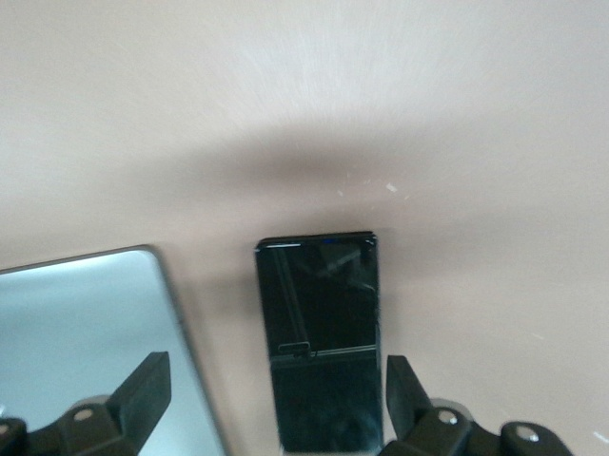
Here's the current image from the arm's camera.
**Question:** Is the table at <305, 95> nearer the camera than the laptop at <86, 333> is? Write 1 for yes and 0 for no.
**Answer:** 1

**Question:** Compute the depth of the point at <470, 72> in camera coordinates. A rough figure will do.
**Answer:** Around 19 cm

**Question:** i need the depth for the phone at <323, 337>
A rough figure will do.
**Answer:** Around 23 cm

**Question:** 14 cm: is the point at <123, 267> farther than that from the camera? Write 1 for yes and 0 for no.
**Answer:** 1

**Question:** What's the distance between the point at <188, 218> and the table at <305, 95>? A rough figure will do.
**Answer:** Around 10 cm

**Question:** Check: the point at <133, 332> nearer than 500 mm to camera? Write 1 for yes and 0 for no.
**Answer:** 1

